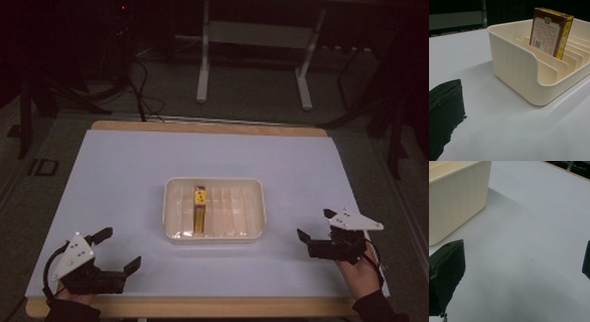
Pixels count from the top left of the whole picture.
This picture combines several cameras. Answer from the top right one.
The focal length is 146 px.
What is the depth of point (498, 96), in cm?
24.6
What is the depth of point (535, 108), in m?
0.231
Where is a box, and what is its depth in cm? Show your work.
Location: (550, 31)
Opposite edges: (543, 51), (554, 11)
Size in the image = √((554 − 543)² + (51 − 11)²) = 41 px
Actual size ≈ 6.6 cm
Depth = focal length × actual size ÷ size in the image = 146 × 6.6 ÷ 41 = 23.5 cm
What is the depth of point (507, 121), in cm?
20.7
